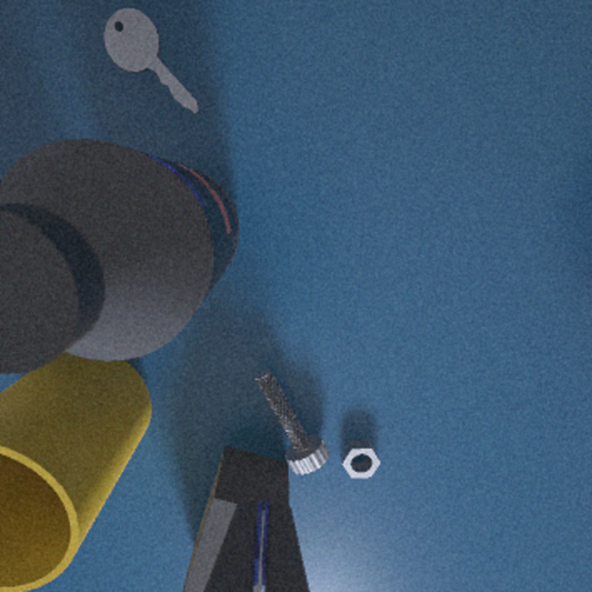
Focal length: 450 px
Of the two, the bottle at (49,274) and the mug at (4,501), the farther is the mug.
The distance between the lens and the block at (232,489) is 8.7 inches.
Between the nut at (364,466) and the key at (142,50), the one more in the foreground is the key.
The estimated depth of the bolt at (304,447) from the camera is 9.6 inches.
